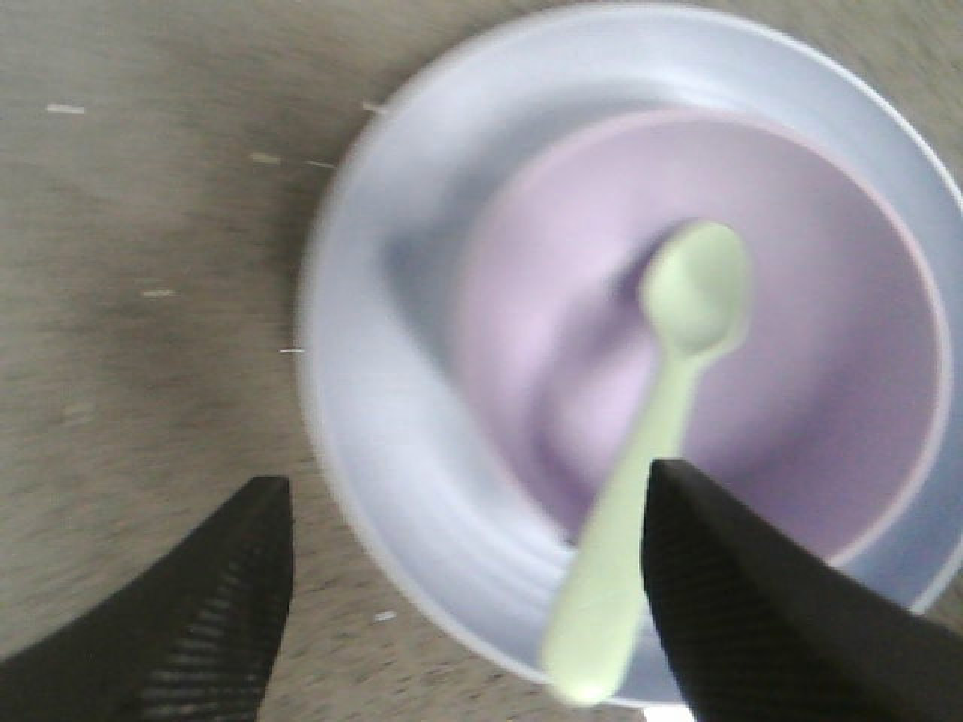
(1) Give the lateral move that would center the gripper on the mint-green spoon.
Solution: Right: 7.9 centimeters
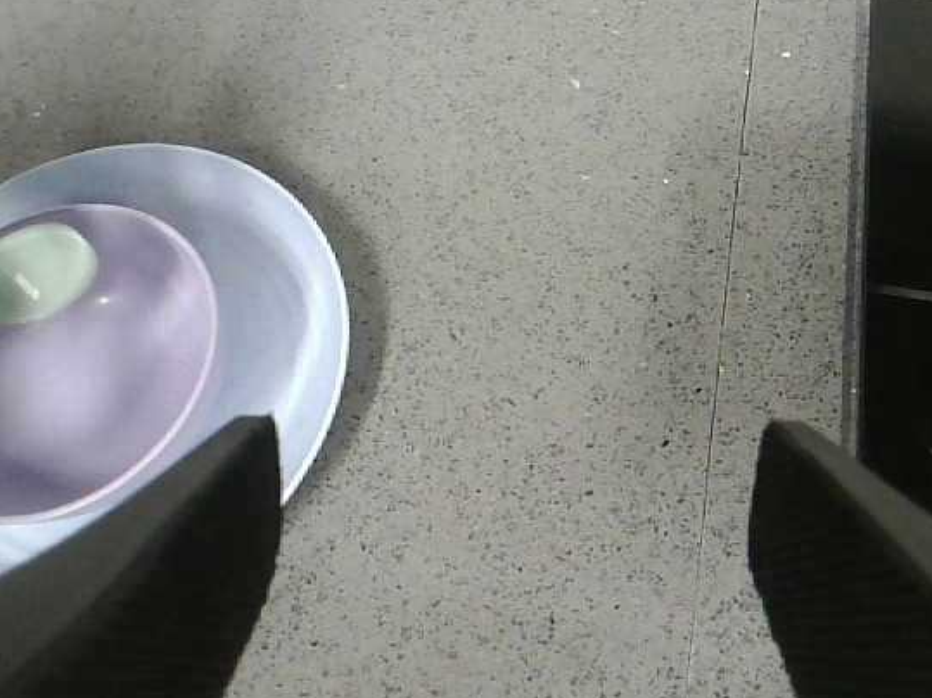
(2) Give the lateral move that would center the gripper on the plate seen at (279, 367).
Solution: Left: 10.8 centimeters
